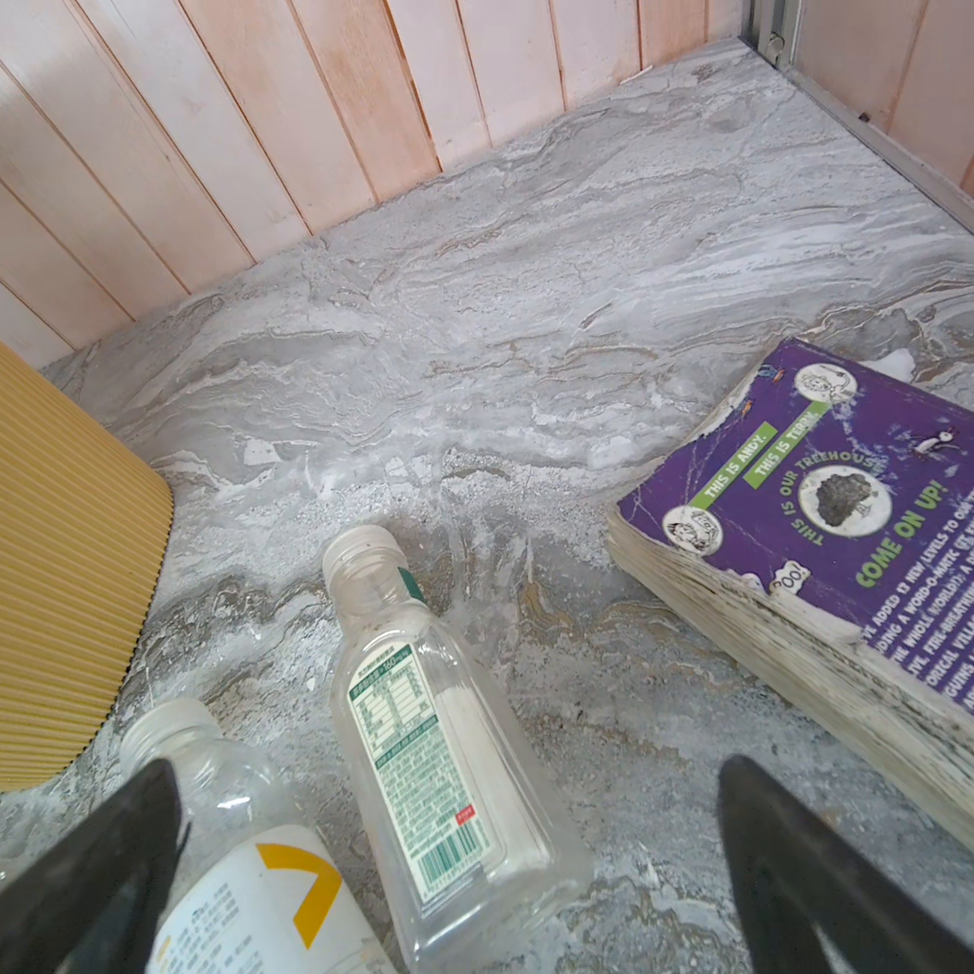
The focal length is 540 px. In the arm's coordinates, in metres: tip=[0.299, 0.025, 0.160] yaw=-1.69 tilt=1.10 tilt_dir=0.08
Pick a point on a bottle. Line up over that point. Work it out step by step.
Bottle: pixel (480, 854)
Going straight down, the gripper lands at: (549, 822)
Offset right in the image ≈ -0.018 m
Offset up in the image ≈ -0.008 m
Image right, in the arm's axes = (cos(yaw), sin(yaw)) = (cos(-1.69), sin(-1.69)) = (-0.119, -0.993)
Image up, in the arm's axes = (-sin(yaw), cos(yaw)) = (0.993, -0.119)
Move = offset right × image right + offset up × image up = -0.018 × (-0.119, -0.993) + (-0.008) × (0.993, -0.119) = (-0.006, 0.019) m
Target = tip + move = (0.299, 0.025) + (-0.006, 0.019) = (0.293, 0.044) m
Length of the move = √((-0.006)² + 0.019²) = 0.01992 m
Lined up before the move (within 0.02 m)? 0.01992 < 0.02, so yes
